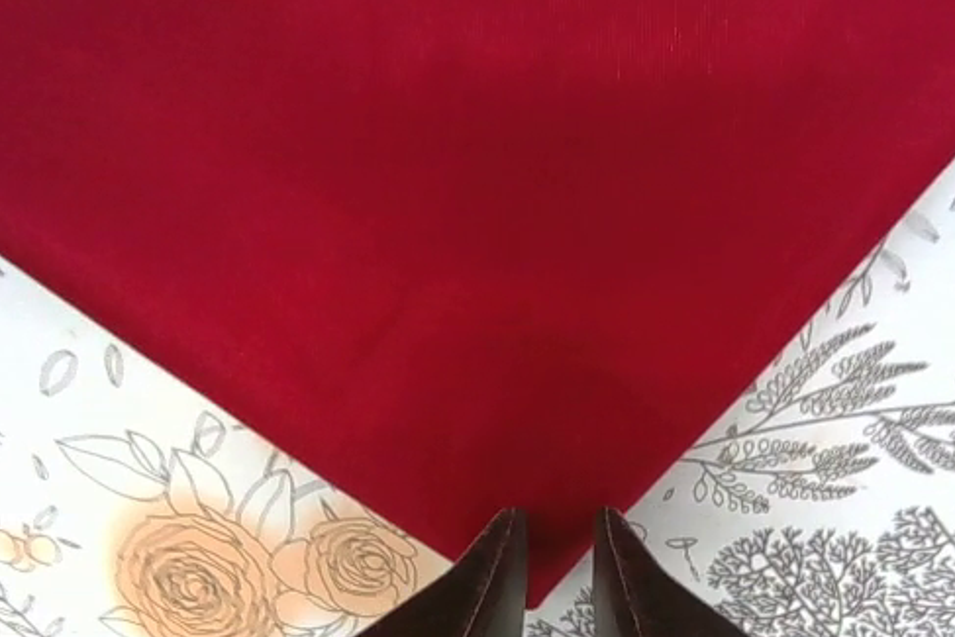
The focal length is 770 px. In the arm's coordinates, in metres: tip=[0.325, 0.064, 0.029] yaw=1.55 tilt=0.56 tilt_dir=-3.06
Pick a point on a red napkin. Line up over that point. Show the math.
Red napkin: at (471, 218)
Spot straight below the gripper: (564, 497)
Error right in the image ~ -0.016 m
Error up in the image ~ 0.057 m
Image right, in the arm's axes = (cos(yaw), sin(yaw)) = (cos(1.55), sin(1.55)) = (0.021, 1.000)
Image up, in the arm's axes = (-sin(yaw), cos(yaw)) = (-1.000, 0.021)
Move = error right * image right + error up * image up = -0.016 * (0.021, 1.000) + 0.057 * (-1.000, 0.021) = (-0.057, -0.015) m
Target = tip + move = (0.325, 0.064) + (-0.057, -0.015) = (0.268, 0.049) m
Length of the move = sqrt((-0.057)**2 + (-0.015)**2) = 0.059 m
Lined up before moving (within 0.02 m)? 0.059 >= 0.02, so no
